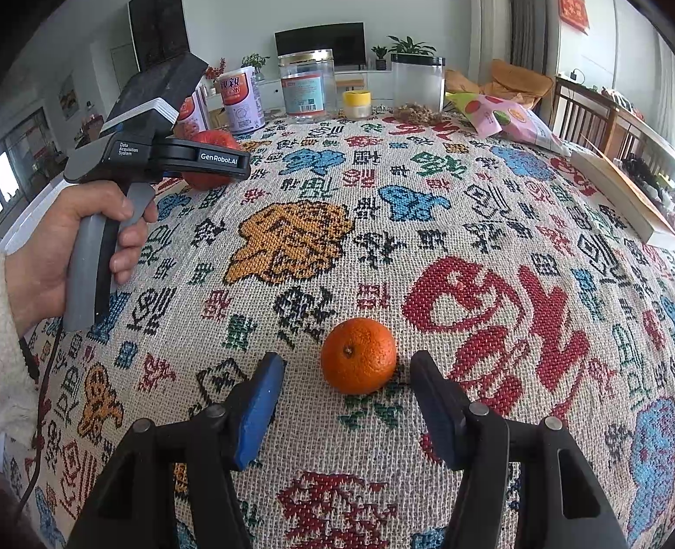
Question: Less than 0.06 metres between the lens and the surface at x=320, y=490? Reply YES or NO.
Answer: NO.

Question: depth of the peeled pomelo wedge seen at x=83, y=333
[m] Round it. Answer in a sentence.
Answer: I can't tell, because I don't see any peeled pomelo wedge.

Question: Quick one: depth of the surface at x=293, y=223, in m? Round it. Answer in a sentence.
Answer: Measured from the camera, the surface at x=293, y=223 is 0.20 metres away.

